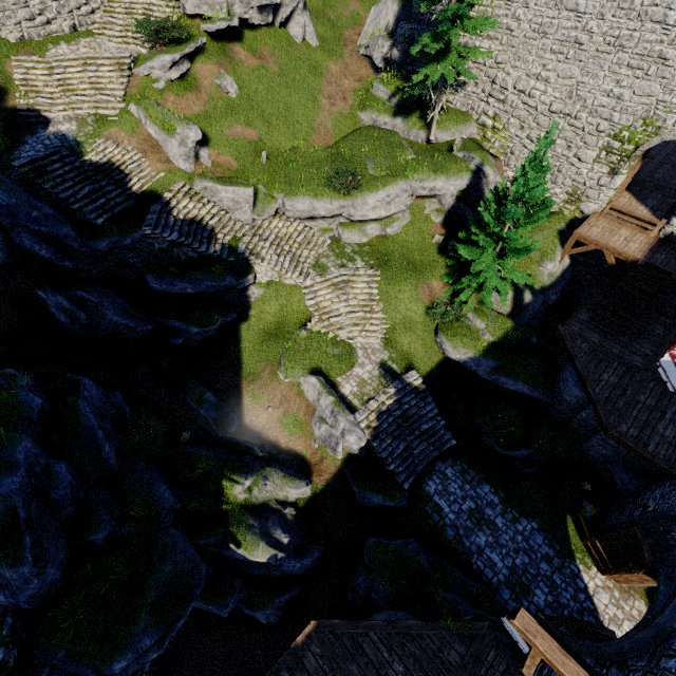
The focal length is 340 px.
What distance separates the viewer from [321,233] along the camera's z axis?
19734mm

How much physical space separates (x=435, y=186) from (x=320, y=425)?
45.2ft

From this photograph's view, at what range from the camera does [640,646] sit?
8.54 m

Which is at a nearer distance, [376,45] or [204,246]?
[204,246]

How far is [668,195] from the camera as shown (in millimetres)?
18438

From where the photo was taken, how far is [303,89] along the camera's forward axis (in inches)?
822

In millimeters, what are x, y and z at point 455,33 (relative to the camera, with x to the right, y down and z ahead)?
(5213, -13488, 14961)

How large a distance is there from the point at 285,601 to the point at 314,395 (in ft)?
26.9

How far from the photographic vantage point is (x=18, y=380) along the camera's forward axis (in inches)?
460

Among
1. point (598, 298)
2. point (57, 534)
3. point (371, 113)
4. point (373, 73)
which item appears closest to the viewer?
point (57, 534)

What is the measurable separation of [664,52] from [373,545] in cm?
2361

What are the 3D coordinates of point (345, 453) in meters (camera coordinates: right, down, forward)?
(0.38, 5.51, 16.09)

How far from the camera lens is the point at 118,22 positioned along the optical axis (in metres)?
18.5

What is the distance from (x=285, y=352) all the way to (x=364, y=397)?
15.1 ft

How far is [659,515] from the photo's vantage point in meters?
11.5

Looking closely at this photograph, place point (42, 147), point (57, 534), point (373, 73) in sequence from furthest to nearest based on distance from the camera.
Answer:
point (373, 73), point (42, 147), point (57, 534)

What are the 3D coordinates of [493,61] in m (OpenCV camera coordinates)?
(8.39, -14.88, 18.20)

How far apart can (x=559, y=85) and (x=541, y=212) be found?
8181 mm

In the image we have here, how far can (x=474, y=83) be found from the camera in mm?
19328

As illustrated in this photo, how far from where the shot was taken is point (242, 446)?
51.2 feet

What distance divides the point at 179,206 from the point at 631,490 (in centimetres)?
2425

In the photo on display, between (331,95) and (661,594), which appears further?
(331,95)
